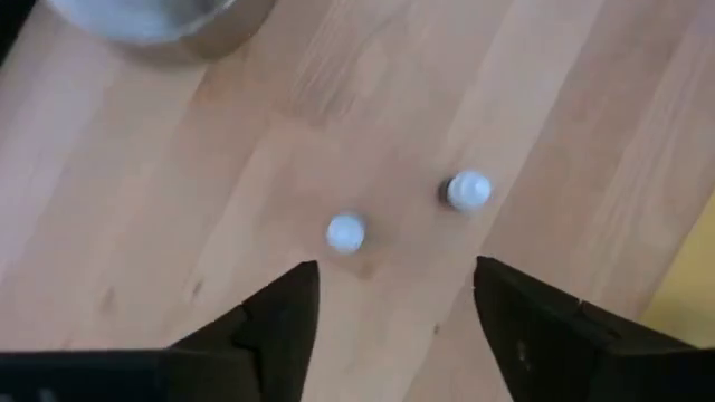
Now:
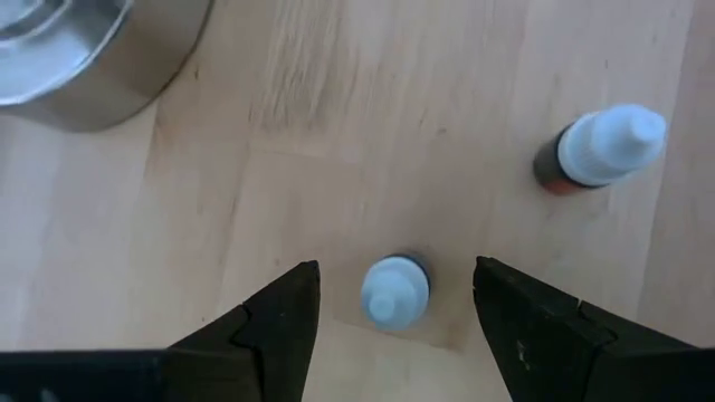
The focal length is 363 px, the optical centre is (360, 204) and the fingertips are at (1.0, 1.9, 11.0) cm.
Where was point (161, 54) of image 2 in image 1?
[225, 39]
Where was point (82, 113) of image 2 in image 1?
[152, 60]
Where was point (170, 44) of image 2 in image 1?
[233, 34]
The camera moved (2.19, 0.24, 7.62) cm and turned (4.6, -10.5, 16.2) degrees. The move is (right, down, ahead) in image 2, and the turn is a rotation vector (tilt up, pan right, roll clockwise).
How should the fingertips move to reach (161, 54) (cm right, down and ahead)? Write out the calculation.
In image 1: (225, 39)
Lens distortion: small
With the camera's turn undone = (225, 39) rotated by (-4.6, 10.5, -16.2) degrees = (266, 112)
Parallax in x = 266 - 161 = 105 px
Pixels from centre = 266 - 360 = -94 px
Depth = (focal length * move right - pixels from centre * move ahead) / parallax = (363 * 2.19 - (-94) * 7.62) / 105 = (794.97 - (-716.28)) / 105 = 1511.25 / 105 = 14.4 cm
Right of the camera: about -8.0 cm
Down from the camera: about -6.1 cm
From the fingertips = (right, down, depth) - fingertips = (-8.0, -6.1, 14.4) - (1.0, 1.9, 11.0) = (-9.0, -8.0, 3.4) cm
Would the fingertips close on that exact spot? no
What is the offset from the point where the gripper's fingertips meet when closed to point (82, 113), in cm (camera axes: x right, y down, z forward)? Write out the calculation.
In image 1: (152, 60)
Lens distortion: small
With the camera's turn undone = (152, 60) rotated by (-4.6, 10.5, -16.2) degrees = (212, 151)
Parallax in x = 212 - 82 = 130 px
Pixels from centre = 212 - 360 = -148 px
Depth = (focal length * move right - pixels from centre * move ahead) / parallax = (363 * 2.19 - (-148) * 7.62) / 130 = (794.97 - (-1127.76)) / 130 = 1922.73 / 130 = 14.8 cm
Right of the camera: about -11.5 cm
Down from the camera: about -3.8 cm
From the fingertips = (right, down, depth) - fingertips = (-11.5, -3.8, 14.8) - (1.0, 1.9, 11.0) = (-12.5, -5.7, 3.8) cm
Would the fingertips close on that exact spot? no
